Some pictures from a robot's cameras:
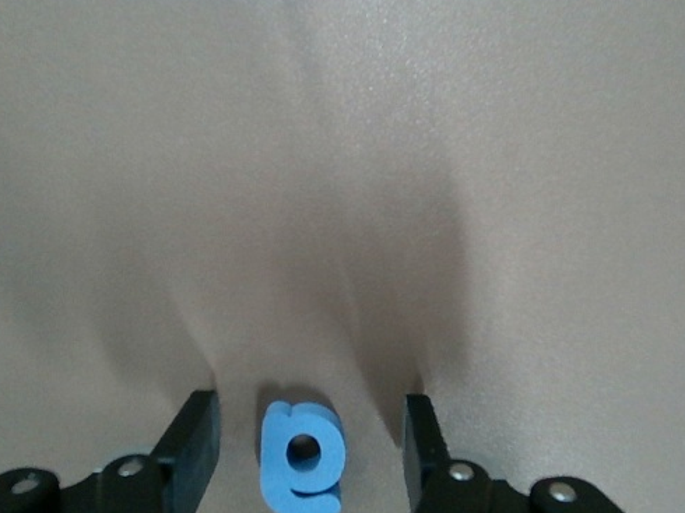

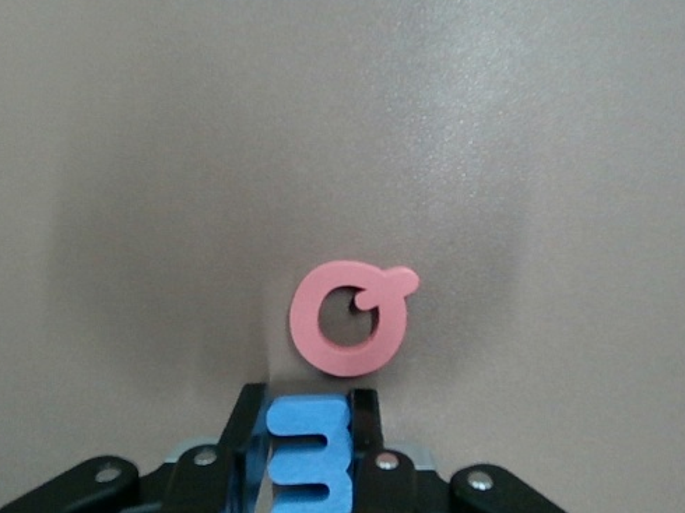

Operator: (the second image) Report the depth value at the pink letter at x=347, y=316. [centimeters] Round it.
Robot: 16 centimeters
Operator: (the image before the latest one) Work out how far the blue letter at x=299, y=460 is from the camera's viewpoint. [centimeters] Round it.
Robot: 16 centimeters
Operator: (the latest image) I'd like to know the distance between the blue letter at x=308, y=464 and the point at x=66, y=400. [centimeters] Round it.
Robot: 7 centimeters
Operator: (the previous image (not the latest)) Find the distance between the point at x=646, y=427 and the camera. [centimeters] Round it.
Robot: 16 centimeters
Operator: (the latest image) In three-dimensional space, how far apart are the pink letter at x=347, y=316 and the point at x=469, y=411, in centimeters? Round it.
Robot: 5 centimeters
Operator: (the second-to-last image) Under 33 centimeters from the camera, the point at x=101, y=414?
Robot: yes
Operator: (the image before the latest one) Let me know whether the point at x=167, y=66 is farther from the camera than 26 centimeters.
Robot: no
